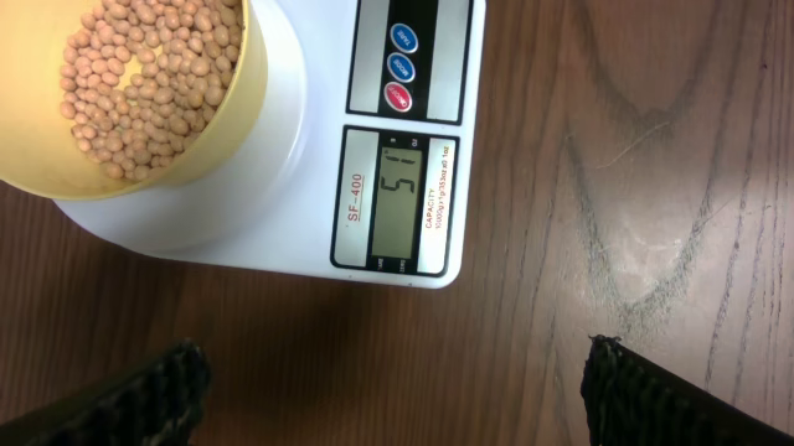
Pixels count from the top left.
- Sorting detections by x ascending, would the bowl located at (45, 167) come before or after an object sitting exactly at the image centre?
= before
- If the bowl located at (45, 167) were dragged vertically to the bottom of the photo, would the bottom-left quarter contain it?
= yes
